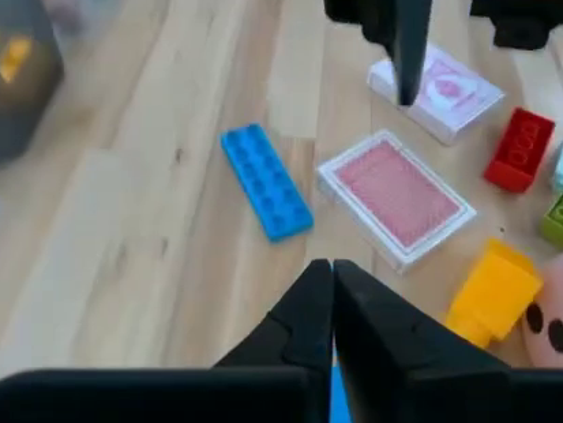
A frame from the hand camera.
<question>If the aim is to nudge the blue brick at 280,205 so it ends up further from the yellow brick at 503,284, should the gripper contact the blue brick at 280,205 on its right or left side from the camera's perspective?</question>
<answer>right</answer>
<question>Counting items across the picture from one side, which side, left or right, should you count from for the blue brick at 280,205 to be counted before the yellow brick at 503,284?</question>
<answer>left</answer>
